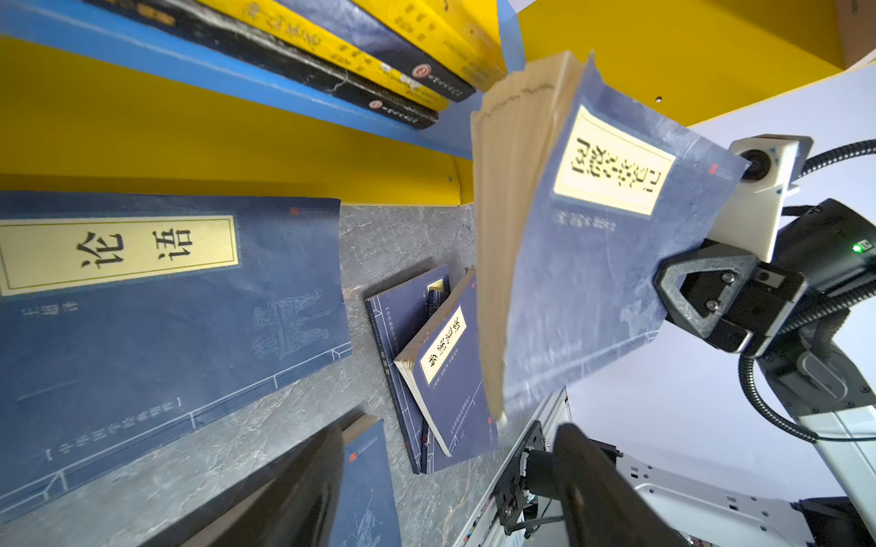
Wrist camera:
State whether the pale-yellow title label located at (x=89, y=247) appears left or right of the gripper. left
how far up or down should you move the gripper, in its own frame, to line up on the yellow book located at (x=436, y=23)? 11 cm up
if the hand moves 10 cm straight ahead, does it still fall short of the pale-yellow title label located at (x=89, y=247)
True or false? false
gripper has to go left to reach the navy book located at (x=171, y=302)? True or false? true
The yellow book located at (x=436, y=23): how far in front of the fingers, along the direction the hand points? ~7 cm
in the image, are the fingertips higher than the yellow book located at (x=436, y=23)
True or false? false
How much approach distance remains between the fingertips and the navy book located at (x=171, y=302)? ~9 cm
